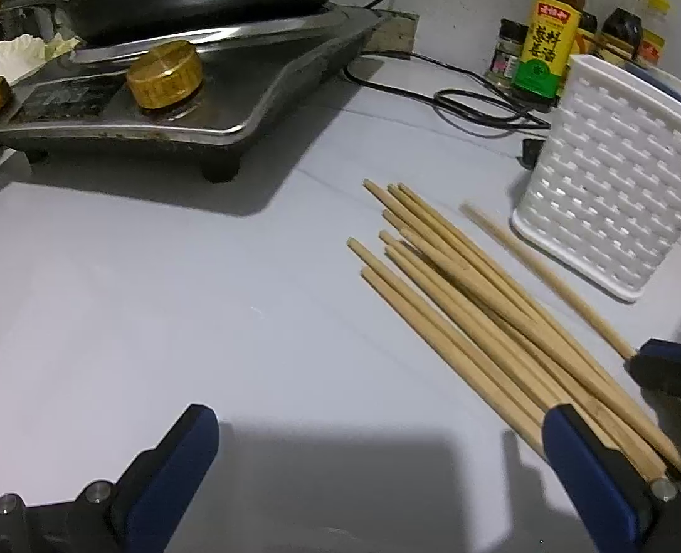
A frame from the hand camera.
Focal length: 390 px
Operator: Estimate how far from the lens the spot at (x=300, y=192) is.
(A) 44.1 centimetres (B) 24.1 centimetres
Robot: (B) 24.1 centimetres
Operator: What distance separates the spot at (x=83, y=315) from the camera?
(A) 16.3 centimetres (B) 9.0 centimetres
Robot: (A) 16.3 centimetres
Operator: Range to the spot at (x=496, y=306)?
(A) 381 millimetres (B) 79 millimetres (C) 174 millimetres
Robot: (C) 174 millimetres
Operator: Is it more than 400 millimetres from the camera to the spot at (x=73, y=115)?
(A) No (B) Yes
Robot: (A) No
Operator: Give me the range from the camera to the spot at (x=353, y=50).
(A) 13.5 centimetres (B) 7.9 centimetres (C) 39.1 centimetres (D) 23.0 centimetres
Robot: (C) 39.1 centimetres
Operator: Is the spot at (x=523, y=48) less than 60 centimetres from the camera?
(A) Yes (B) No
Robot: (A) Yes
